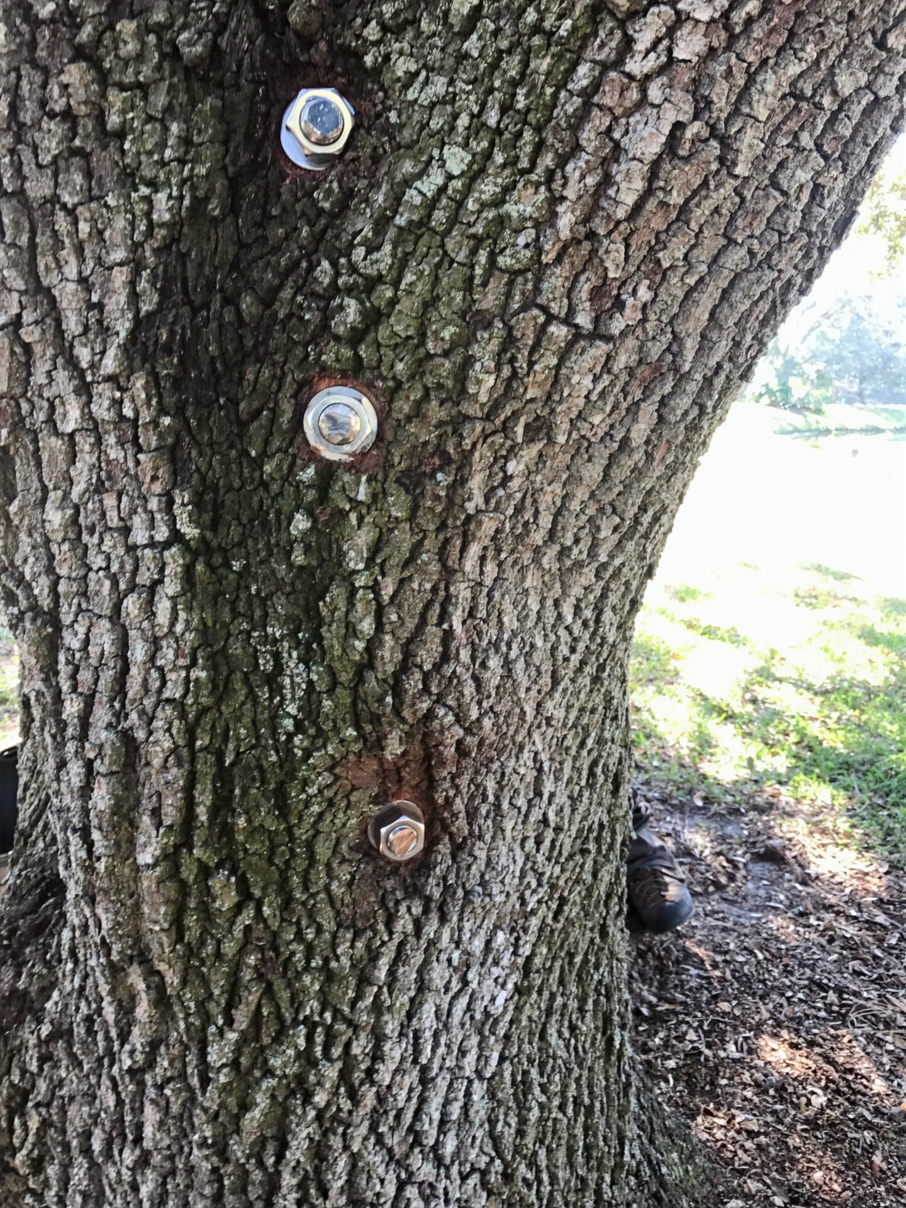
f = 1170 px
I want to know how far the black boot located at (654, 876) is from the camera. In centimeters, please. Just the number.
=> 171.1
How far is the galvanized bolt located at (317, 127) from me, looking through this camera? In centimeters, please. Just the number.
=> 84.0
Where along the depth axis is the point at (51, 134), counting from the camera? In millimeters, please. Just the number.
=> 851
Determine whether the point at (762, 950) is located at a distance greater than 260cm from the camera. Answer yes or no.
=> no
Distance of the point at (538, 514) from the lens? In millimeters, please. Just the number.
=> 931
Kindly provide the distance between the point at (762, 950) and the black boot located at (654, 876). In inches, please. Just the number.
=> 8.2
